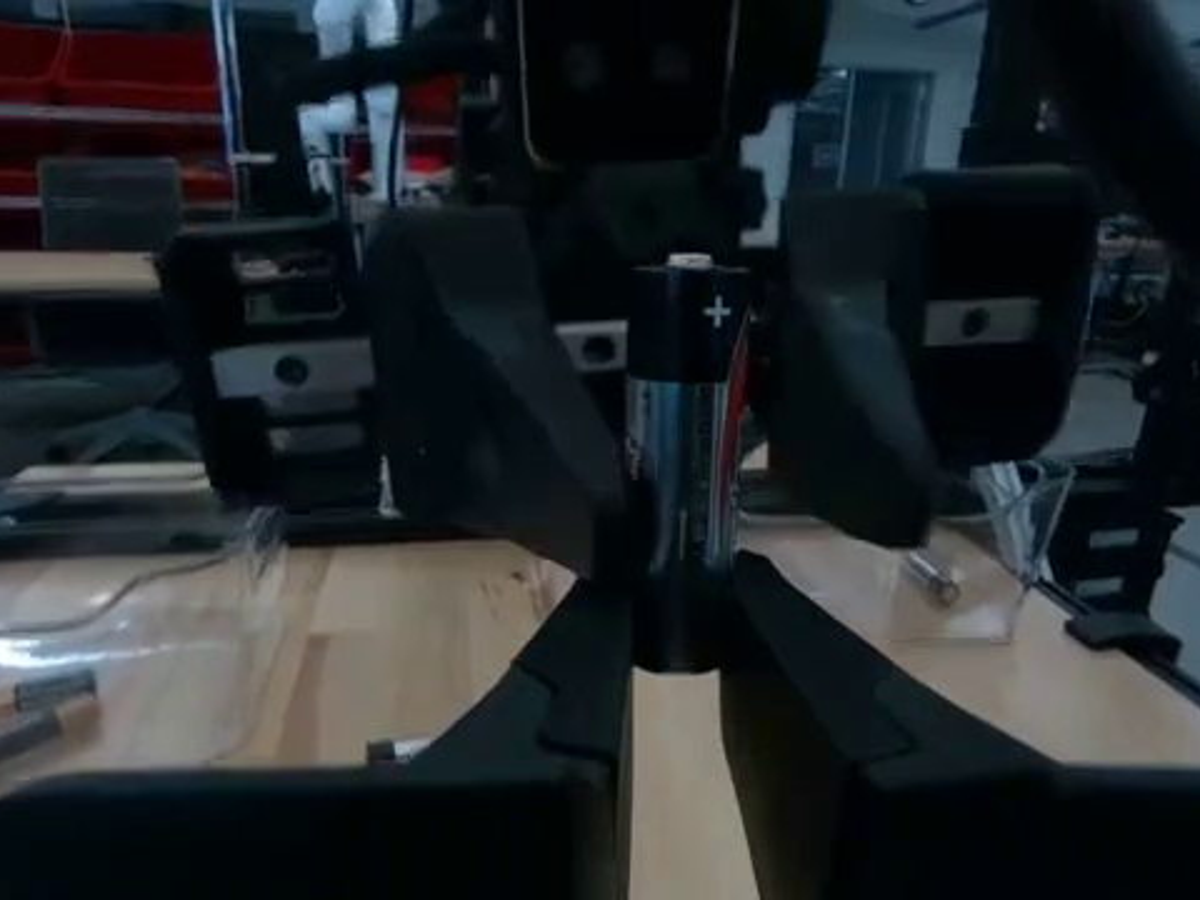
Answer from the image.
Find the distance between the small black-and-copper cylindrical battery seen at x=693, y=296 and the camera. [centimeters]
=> About 9.0 cm
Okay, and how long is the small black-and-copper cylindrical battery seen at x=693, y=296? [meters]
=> About 0.049 m
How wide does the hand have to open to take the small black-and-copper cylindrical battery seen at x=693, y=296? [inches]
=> About 0.5 in
